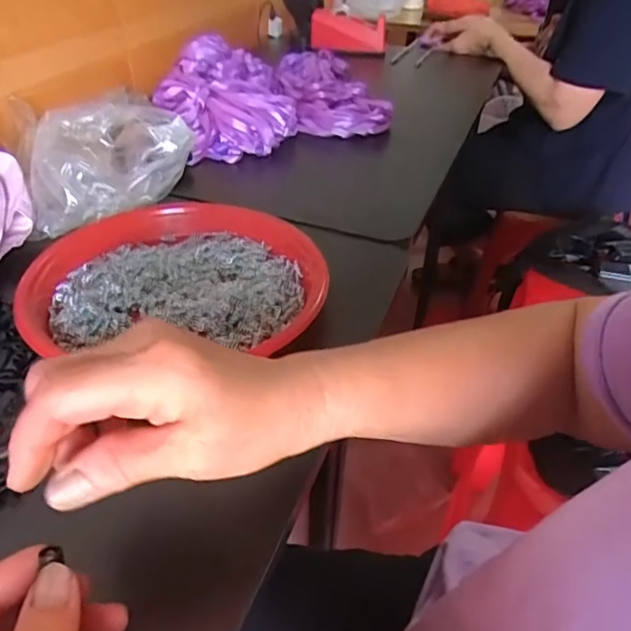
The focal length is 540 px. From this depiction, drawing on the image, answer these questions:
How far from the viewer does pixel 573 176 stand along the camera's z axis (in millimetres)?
1195

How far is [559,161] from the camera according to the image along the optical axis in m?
1.159

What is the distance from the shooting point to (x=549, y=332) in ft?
1.181

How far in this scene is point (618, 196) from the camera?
4.100 feet

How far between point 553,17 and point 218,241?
101.3 cm

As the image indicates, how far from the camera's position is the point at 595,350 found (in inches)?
12.61

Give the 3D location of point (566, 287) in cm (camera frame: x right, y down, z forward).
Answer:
(44.5, -4.9, 95.0)

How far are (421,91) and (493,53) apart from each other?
0.538 ft

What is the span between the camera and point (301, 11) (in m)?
1.066

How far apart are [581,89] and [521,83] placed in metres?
0.108

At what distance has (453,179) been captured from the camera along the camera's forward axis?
4.154ft

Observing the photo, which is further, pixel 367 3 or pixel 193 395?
pixel 367 3

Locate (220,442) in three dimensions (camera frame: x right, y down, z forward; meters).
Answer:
(-0.039, 0.053, 0.221)

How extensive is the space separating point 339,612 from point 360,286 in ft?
1.075

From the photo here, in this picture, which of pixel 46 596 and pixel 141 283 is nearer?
pixel 46 596

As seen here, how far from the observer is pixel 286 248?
1.660 ft

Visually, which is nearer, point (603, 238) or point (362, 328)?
point (362, 328)

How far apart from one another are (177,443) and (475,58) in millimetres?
1144

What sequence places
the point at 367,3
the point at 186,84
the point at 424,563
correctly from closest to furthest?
1. the point at 424,563
2. the point at 186,84
3. the point at 367,3

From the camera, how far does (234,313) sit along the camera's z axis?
42.1 cm

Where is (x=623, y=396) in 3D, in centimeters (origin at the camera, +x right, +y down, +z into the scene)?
(17.2, 4.6, 29.7)

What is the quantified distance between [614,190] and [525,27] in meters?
0.621

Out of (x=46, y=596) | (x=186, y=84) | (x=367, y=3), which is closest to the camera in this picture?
(x=46, y=596)
